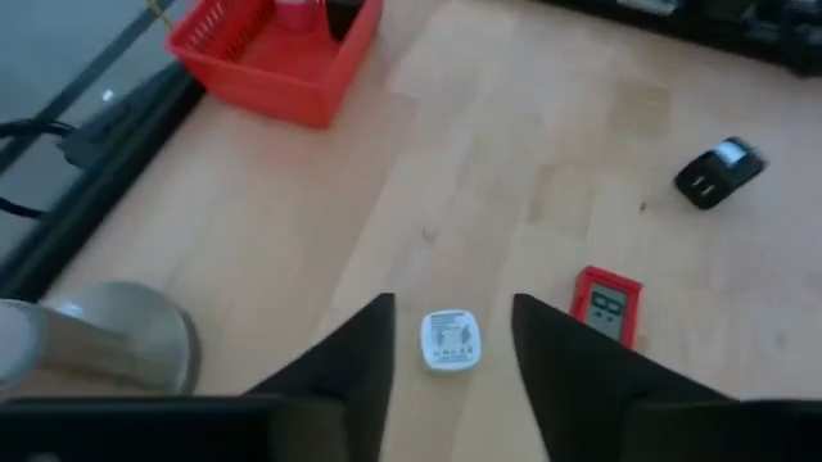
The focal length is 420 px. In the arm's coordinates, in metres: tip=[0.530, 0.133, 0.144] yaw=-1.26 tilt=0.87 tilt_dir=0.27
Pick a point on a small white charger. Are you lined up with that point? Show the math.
Small white charger: pixel (450, 333)
Spot straight below the gripper: (420, 394)
Error right in the picture ≈ 0.013 m
Error up in the picture ≈ 0.024 m
Picture right, in the arm's axes = (cos(yaw), sin(yaw)) = (cos(-1.26), sin(-1.26)) = (0.306, -0.952)
Picture up, in the arm's axes = (-sin(yaw), cos(yaw)) = (0.952, 0.306)
Move = error right × picture right + error up × picture up = 0.013 × (0.306, -0.952) + 0.024 × (0.952, 0.306) = (0.027, -0.005) m
Target = tip + move = (0.530, 0.133) + (0.027, -0.005) = (0.557, 0.128) m
Distance to move = √(0.027² + (-0.005)²) = 0.027 m
Lined up (within 0.02 m)? 0.027 ≥ 0.02, so no
